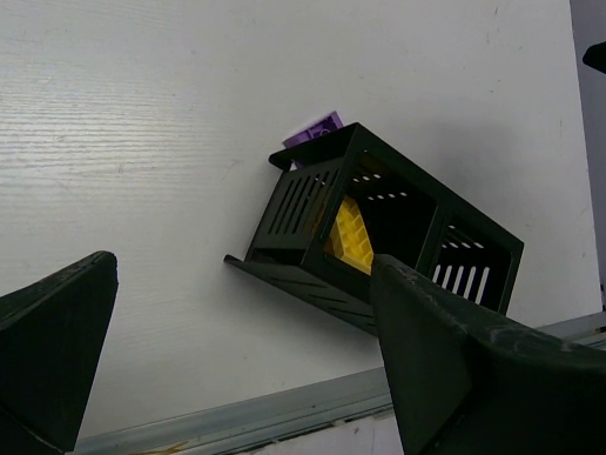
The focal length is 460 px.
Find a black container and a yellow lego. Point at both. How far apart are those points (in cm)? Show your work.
Black container: at (419, 221), depth ≈ 34.9 cm
Yellow lego: at (349, 236), depth ≈ 34.2 cm
Gap across the image ≈ 5.6 cm
Depth gap = 34.9 − 34.2 = 0.7 cm
Total distance = √(gap across the image² + depth gap²) = √(5.6² + 0.7²) = 5.6 cm
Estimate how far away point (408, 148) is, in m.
0.501
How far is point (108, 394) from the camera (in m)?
0.351
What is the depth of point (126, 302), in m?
0.362
